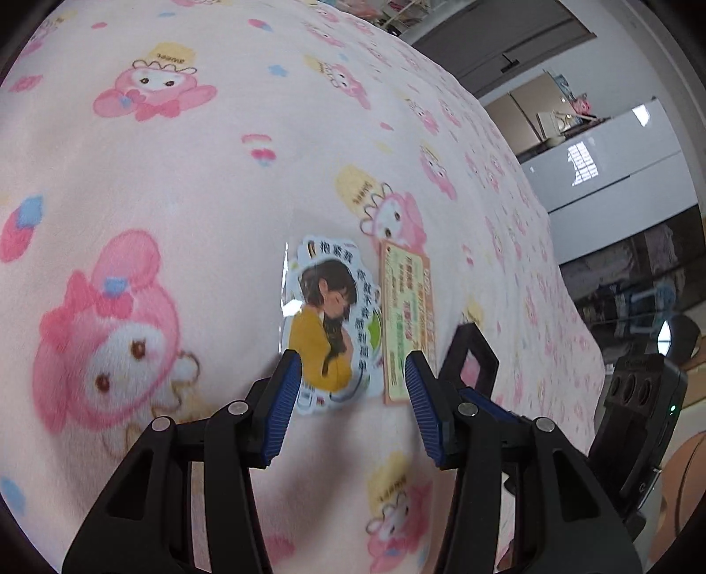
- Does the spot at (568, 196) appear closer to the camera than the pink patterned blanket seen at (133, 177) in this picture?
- Nope.
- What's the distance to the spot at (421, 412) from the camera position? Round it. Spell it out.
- Nine centimetres.
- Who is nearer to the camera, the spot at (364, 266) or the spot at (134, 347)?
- The spot at (134, 347).
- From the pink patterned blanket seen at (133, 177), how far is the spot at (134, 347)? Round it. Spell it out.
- Seven centimetres.
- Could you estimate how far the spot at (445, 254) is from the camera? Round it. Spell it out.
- Twenty-four centimetres.
